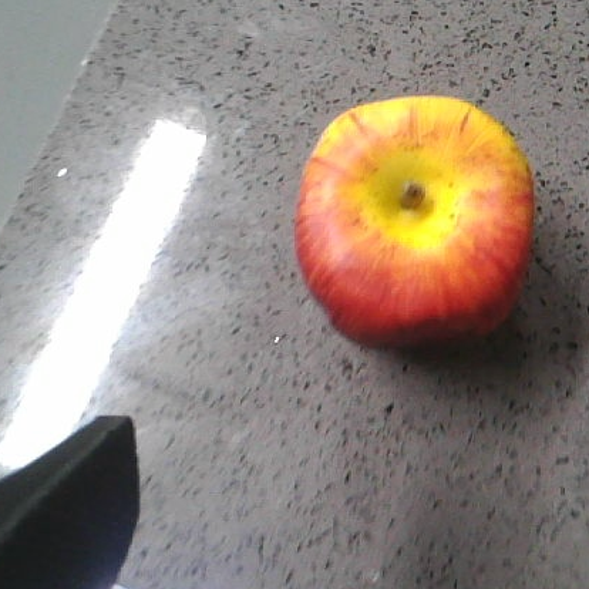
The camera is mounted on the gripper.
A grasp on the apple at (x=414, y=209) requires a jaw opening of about 5.9 cm.
